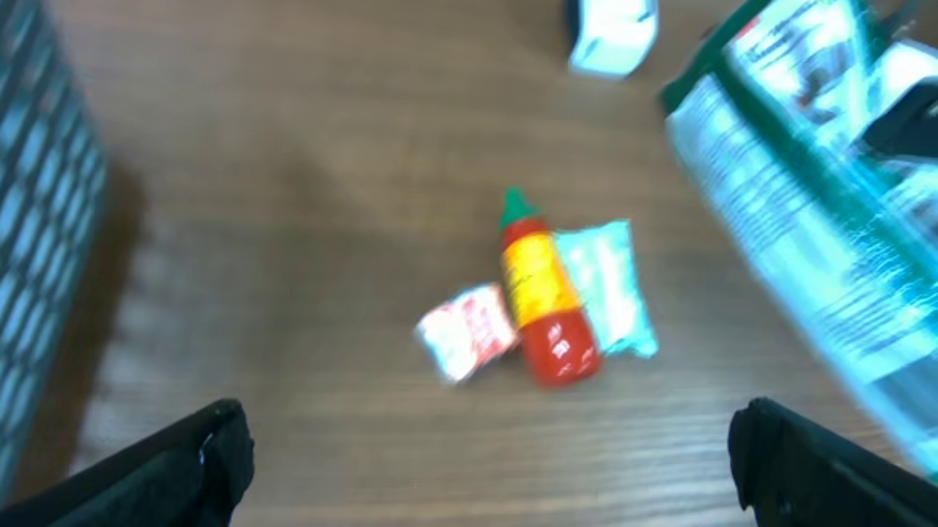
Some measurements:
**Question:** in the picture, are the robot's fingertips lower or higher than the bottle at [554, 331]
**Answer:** lower

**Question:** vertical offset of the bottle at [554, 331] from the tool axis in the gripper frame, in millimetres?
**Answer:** 160 down

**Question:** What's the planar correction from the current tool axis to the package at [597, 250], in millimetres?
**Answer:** 90 to the right, then 135 down

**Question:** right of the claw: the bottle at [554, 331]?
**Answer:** yep

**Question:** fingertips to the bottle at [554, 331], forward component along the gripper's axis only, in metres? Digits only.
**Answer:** 0.253

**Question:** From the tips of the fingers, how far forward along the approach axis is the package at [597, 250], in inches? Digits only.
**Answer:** 13.4

